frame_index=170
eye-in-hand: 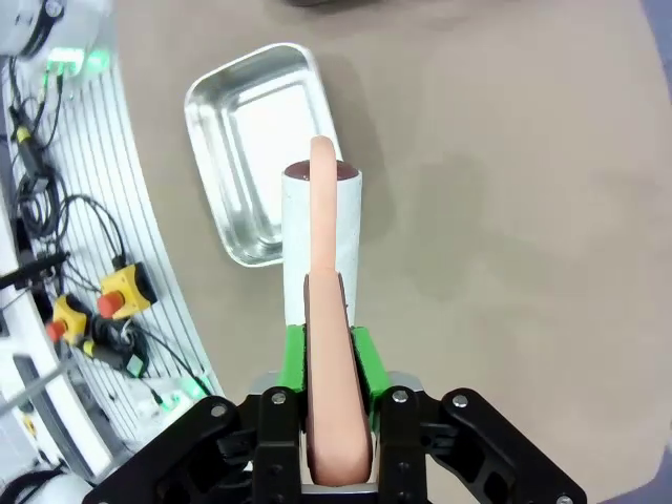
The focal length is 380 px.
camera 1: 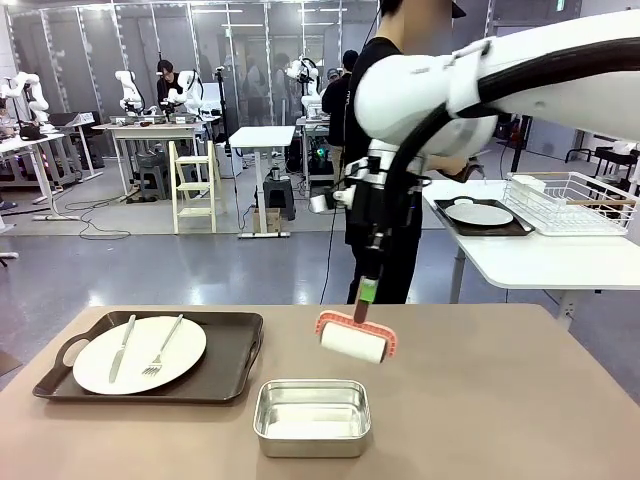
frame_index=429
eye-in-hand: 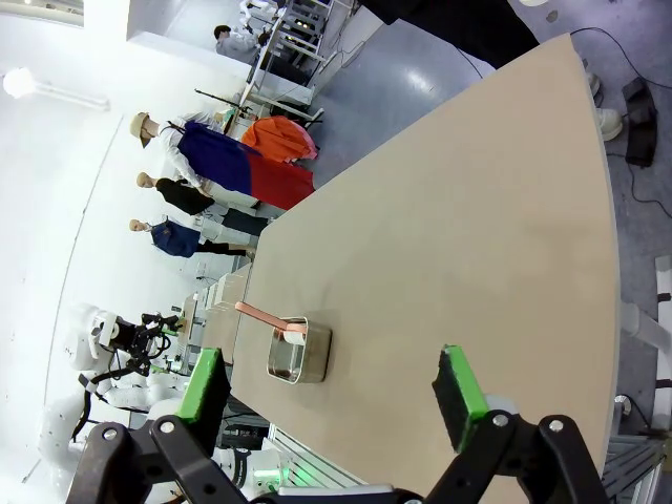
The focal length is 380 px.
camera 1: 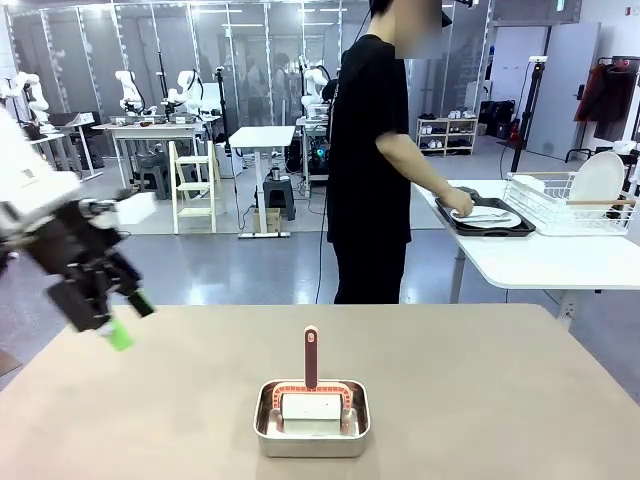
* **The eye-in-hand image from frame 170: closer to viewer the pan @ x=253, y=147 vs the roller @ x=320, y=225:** The roller
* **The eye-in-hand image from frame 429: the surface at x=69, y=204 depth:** 372cm
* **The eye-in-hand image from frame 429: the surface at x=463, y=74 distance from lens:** 189cm
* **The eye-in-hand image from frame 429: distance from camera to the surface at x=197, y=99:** 405cm
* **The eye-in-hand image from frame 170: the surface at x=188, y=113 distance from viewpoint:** 31cm
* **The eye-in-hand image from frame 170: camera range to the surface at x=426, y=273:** 36cm
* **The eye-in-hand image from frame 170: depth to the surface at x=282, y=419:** 10cm
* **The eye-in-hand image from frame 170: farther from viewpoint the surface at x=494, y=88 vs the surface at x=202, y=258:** The surface at x=202, y=258
